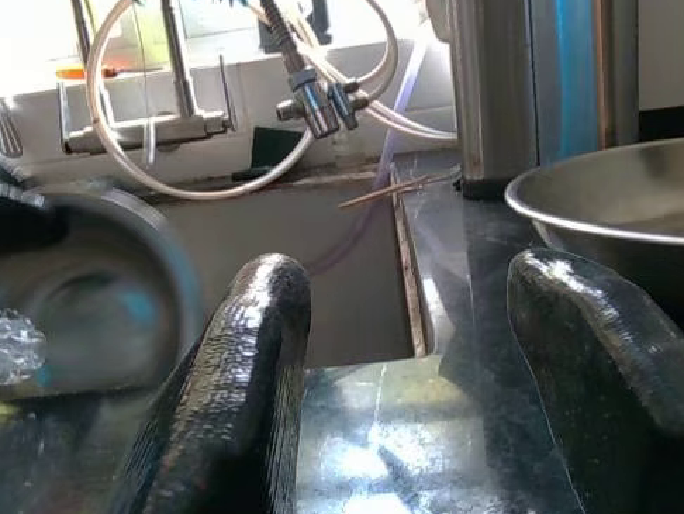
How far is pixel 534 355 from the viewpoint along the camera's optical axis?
3.73 inches

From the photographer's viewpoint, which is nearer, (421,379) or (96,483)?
(96,483)

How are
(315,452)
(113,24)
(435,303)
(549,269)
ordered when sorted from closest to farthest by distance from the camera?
(549,269), (315,452), (435,303), (113,24)

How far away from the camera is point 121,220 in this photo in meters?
0.182

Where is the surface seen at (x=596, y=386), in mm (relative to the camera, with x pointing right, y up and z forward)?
(31, -16, 69)

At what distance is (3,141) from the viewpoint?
0.662 m

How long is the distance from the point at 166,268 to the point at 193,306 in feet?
0.051

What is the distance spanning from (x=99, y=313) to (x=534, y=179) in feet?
0.631

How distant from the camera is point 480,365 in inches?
6.88

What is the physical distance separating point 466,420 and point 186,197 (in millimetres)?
484

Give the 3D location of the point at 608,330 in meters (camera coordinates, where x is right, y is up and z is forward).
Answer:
(0.032, -0.009, 0.068)

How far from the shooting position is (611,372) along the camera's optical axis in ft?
0.213

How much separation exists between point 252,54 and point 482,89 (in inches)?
13.42

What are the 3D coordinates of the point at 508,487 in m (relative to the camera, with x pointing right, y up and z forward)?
(0.036, -0.050, 0.124)

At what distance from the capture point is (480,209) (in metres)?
0.357

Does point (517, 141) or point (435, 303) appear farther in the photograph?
point (517, 141)

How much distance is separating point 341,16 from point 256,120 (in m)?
0.150

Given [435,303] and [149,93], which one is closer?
[435,303]

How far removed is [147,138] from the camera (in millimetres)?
569

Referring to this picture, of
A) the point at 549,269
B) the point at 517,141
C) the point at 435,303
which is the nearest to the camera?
the point at 549,269

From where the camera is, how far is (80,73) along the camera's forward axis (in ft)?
2.231

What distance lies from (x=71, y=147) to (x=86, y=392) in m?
0.503

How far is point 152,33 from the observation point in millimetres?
615
